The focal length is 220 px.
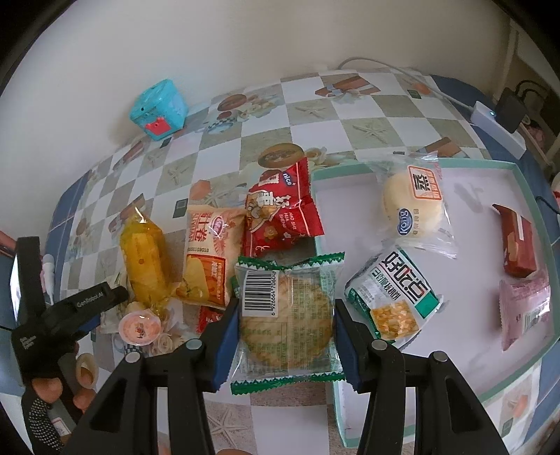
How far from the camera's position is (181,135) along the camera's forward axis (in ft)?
0.972

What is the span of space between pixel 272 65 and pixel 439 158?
1.012ft

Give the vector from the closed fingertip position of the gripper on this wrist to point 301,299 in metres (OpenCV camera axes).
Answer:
(0.008, -0.010, -0.022)

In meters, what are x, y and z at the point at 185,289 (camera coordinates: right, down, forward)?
(-0.080, 0.035, 0.162)

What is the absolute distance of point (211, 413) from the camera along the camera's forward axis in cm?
15.1

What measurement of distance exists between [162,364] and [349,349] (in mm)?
77

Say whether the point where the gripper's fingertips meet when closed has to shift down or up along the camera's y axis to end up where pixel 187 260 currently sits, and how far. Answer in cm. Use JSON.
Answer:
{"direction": "up", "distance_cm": 2.5}

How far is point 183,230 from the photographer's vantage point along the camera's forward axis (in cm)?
22.4

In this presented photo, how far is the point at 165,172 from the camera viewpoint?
0.884 feet

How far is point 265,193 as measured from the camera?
0.526ft

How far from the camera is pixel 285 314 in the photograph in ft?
0.341

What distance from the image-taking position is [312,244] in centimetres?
18.9

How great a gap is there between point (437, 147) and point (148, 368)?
325 mm

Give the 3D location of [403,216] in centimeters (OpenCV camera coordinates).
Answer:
(8.3, -2.2, 13.3)

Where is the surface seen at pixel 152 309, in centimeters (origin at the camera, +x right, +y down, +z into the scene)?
(-13.0, 6.2, 17.9)

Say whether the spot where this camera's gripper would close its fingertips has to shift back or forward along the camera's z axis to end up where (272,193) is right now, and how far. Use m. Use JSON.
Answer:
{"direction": "forward", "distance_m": 0.031}

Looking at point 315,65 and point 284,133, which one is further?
point 315,65

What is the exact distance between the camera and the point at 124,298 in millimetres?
197

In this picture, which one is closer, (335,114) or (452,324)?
(452,324)

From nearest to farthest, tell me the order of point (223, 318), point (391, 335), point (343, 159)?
point (223, 318), point (391, 335), point (343, 159)

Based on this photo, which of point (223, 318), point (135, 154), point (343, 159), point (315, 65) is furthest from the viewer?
point (135, 154)

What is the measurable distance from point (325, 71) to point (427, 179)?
0.960 ft

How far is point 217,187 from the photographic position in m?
0.234

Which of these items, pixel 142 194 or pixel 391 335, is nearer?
pixel 391 335

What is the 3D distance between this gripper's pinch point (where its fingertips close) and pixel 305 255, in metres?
0.067

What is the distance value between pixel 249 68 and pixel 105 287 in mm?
385

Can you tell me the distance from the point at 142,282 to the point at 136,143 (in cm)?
34.8
